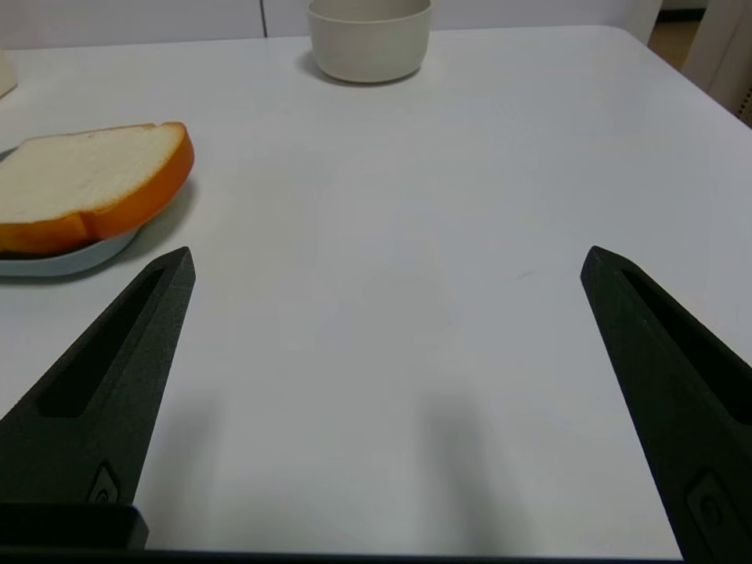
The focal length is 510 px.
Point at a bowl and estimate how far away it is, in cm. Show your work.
Location: (367, 32)
Endpoints: (312, 41), (428, 41)
Span in the image = 428 − 312 = 116 px
True span ≈ 10.4 cm
Depth = focal length × true span ÷ span in the image = 510 × 10.4 ÷ 116 = 45.7 cm
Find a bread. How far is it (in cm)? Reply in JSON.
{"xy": [82, 185], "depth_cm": 26.8}
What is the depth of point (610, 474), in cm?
18.1
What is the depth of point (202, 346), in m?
0.235
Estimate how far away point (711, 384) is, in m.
0.089
